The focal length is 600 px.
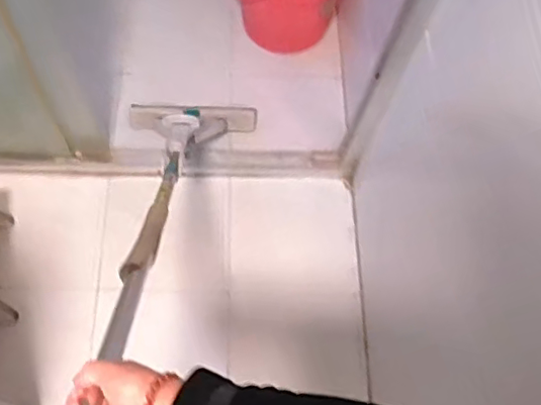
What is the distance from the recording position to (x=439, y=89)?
3.391ft

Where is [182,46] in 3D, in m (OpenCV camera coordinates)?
(-0.258, -0.455, 1.719)

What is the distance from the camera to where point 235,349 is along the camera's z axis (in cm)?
130.3

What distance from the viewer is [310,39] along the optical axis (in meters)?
1.675

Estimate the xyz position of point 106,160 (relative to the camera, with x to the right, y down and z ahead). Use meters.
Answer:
(-0.415, -0.108, 1.479)

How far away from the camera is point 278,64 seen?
66.63 inches

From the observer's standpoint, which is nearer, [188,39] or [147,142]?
[147,142]

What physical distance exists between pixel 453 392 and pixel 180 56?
1192 mm

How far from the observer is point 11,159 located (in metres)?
1.474

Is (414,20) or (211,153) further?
(211,153)

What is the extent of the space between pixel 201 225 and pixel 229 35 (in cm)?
61.9

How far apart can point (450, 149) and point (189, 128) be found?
1.682ft

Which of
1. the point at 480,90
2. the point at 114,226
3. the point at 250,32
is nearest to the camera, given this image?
the point at 480,90

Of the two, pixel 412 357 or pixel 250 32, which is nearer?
pixel 412 357

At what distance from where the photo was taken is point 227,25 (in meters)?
1.770

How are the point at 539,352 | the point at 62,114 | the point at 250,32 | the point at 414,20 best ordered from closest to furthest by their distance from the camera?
the point at 539,352 → the point at 414,20 → the point at 62,114 → the point at 250,32

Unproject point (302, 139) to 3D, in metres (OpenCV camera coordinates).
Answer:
(0.084, -0.168, 1.609)

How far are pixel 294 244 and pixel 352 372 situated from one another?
0.346 metres

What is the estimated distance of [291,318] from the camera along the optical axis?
136.0cm

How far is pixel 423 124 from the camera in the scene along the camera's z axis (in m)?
1.114

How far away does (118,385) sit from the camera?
1.618 feet

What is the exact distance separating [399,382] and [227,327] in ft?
1.577

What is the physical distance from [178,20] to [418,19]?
3.102ft
